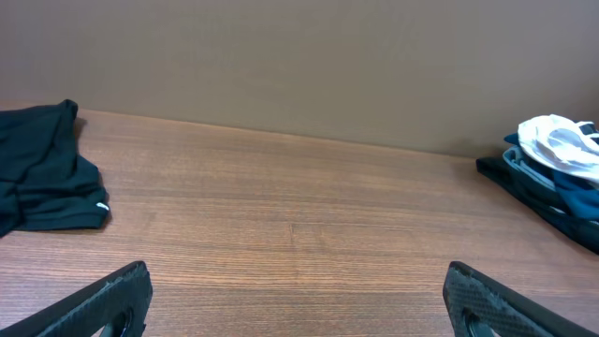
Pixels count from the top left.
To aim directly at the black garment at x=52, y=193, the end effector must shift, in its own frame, down.
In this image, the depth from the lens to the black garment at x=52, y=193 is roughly 331 millimetres.
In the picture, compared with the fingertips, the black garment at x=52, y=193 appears higher.
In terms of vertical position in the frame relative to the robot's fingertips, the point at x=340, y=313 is further down.
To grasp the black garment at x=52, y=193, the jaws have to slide left.
